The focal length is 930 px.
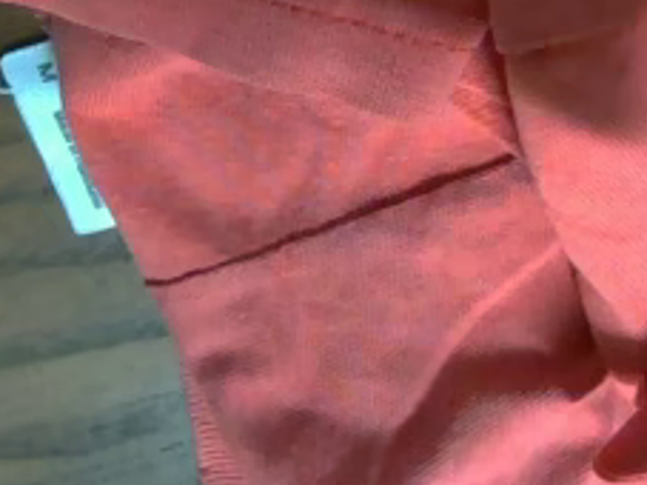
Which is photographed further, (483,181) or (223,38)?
(483,181)

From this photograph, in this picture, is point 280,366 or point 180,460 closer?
point 280,366

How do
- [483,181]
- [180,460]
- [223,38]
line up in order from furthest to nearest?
[180,460], [483,181], [223,38]

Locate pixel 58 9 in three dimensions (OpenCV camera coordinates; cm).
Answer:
(-3.5, -3.1, 12.4)

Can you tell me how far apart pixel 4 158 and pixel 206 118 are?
0.038m

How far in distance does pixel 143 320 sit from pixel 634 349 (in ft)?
0.278

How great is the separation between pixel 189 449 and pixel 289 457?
3.1 centimetres

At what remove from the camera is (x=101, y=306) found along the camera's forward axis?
167 mm

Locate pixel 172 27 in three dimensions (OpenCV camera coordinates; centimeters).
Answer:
(-2.0, -2.8, 12.2)

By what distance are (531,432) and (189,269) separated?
0.063 metres

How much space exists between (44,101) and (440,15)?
0.227 feet

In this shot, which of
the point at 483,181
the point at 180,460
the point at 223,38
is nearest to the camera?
the point at 223,38

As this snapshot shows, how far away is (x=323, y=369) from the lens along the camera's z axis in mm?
153

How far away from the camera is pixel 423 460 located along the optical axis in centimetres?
15.4

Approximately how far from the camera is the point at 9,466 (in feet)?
0.581

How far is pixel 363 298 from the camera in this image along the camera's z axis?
15.2cm

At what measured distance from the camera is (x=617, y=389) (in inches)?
6.19

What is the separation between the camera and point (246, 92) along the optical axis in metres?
0.141

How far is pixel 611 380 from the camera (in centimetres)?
15.7

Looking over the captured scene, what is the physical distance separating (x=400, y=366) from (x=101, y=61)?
6.7 centimetres

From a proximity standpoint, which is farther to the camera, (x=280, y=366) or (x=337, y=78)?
(x=280, y=366)

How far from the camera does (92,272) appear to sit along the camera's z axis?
16.4 centimetres

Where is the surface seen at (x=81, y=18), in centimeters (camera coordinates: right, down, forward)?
(-3.2, -3.0, 12.4)
